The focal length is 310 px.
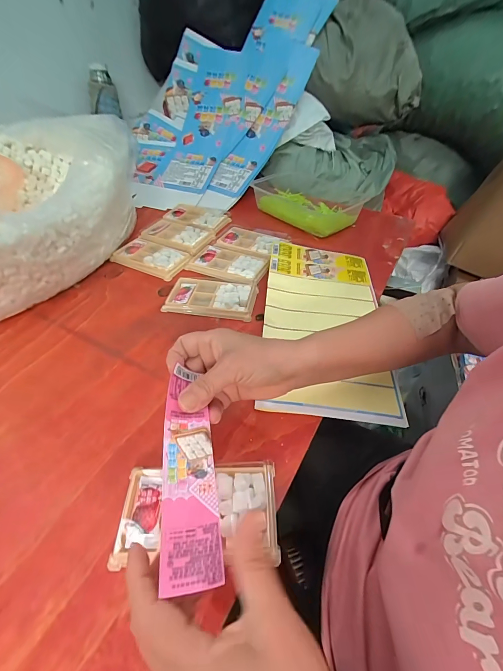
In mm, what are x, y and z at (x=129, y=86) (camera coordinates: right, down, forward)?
(-336, -685, 858)

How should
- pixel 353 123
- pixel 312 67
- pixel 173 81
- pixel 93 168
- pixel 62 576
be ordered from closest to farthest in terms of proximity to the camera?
pixel 62 576, pixel 93 168, pixel 312 67, pixel 173 81, pixel 353 123

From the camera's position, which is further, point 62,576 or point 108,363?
point 108,363

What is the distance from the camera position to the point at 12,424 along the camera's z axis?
342 mm

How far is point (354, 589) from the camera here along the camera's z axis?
0.27 meters

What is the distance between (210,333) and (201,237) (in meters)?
0.36

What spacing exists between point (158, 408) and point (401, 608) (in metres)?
0.28

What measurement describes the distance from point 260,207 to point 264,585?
2.236ft

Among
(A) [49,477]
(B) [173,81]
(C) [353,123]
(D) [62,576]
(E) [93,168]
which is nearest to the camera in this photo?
(D) [62,576]

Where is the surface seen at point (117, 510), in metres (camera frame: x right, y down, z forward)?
(-0.122, 0.160, 0.285)

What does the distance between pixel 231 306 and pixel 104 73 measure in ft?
2.44

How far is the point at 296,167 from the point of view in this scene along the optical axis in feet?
2.55

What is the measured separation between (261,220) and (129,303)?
0.34m

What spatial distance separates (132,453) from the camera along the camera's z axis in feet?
1.05

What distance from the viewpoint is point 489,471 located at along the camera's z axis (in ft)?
0.68

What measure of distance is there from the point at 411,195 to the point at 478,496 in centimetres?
110.2

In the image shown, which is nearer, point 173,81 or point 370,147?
point 173,81

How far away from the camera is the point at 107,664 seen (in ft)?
0.71

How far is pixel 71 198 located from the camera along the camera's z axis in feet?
1.46

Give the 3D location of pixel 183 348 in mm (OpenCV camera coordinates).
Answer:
(-66, 13, 302)

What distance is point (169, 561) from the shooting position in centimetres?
18.7

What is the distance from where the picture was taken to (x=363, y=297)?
1.617 ft

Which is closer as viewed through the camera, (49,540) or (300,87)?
(49,540)
